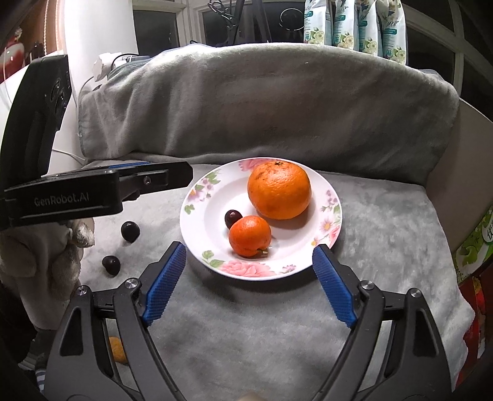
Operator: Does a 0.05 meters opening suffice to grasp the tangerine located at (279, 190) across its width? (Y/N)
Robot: N
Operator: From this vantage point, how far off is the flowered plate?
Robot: 0.247 meters or so.
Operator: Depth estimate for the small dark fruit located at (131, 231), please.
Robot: It's 0.209 meters away.
